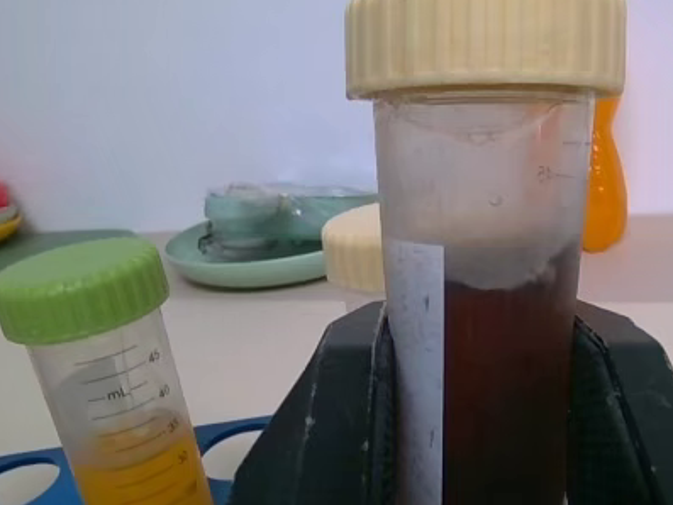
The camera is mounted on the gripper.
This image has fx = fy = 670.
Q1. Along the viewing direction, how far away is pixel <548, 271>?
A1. 7.3 centimetres from the camera.

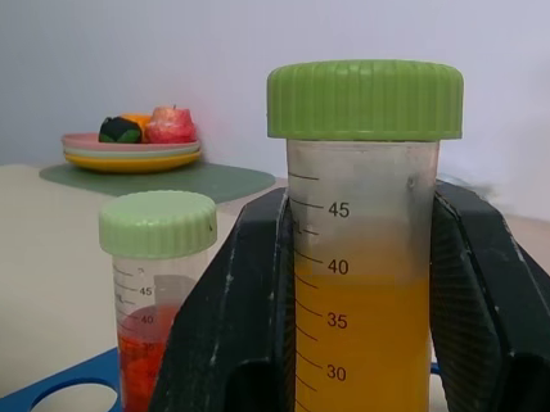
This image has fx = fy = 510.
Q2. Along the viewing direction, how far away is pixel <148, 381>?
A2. 15.5 centimetres from the camera.

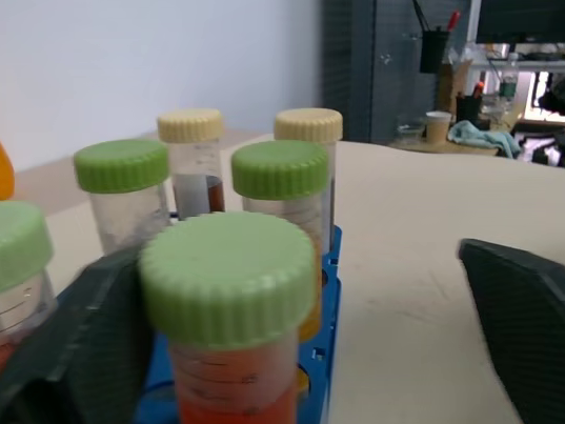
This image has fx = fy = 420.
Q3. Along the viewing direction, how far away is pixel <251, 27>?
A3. 89.5 centimetres from the camera.

